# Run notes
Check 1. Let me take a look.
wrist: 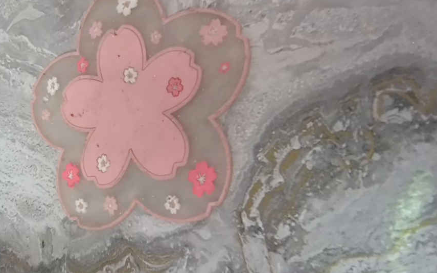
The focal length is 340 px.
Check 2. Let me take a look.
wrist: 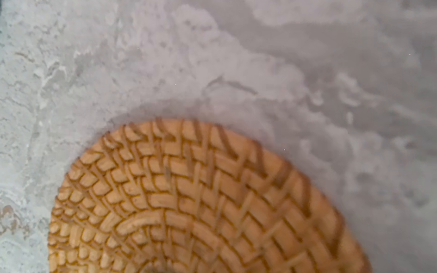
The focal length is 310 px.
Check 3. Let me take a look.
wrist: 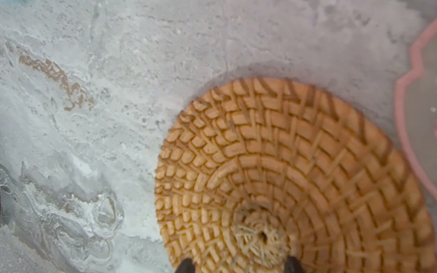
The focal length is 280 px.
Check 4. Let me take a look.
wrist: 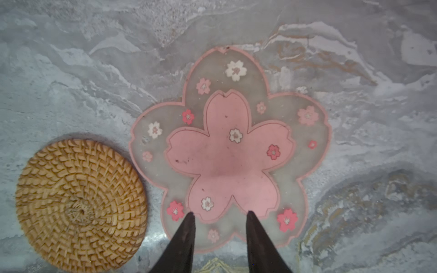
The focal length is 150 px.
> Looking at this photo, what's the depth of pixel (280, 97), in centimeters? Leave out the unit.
11.6
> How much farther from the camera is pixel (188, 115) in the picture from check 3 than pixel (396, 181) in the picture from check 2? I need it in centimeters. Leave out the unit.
3.4
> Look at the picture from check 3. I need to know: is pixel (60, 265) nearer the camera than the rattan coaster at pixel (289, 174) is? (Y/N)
N
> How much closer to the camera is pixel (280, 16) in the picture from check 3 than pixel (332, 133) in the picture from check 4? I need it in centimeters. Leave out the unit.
3.1
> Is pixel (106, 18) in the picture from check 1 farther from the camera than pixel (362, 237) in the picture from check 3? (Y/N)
Y
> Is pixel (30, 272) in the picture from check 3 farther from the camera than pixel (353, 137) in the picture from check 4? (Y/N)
Y
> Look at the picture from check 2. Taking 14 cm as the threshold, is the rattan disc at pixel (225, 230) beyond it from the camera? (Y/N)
N
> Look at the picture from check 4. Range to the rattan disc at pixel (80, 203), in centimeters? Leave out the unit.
12.4
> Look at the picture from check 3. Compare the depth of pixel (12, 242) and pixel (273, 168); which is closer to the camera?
pixel (273, 168)
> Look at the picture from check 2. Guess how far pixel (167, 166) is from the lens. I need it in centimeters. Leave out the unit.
9.0
